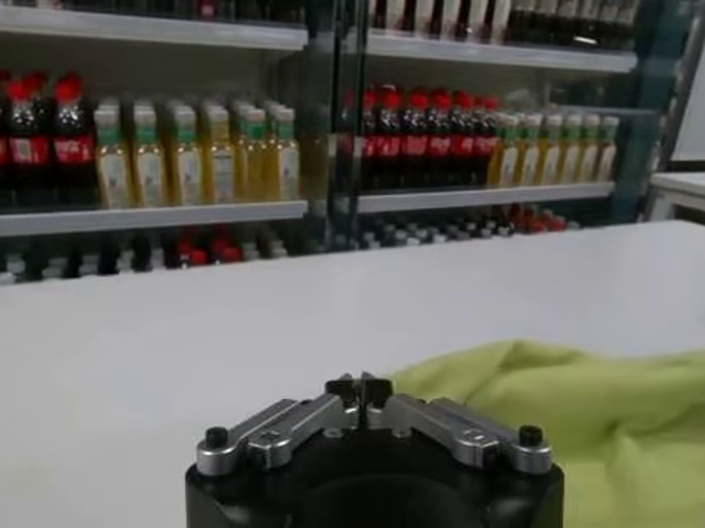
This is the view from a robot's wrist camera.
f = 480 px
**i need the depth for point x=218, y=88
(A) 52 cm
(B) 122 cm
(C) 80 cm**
(B)

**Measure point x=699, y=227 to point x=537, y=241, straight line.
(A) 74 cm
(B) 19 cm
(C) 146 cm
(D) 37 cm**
(D)

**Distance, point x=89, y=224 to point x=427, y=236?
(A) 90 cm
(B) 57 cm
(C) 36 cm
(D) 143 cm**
(A)

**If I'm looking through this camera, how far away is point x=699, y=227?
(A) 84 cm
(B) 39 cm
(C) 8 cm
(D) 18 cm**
(A)

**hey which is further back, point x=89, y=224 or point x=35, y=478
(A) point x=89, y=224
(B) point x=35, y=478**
(A)

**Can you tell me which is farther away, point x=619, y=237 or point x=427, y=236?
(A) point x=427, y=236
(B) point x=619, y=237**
(A)

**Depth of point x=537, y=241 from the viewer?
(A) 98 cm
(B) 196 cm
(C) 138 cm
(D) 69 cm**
(D)

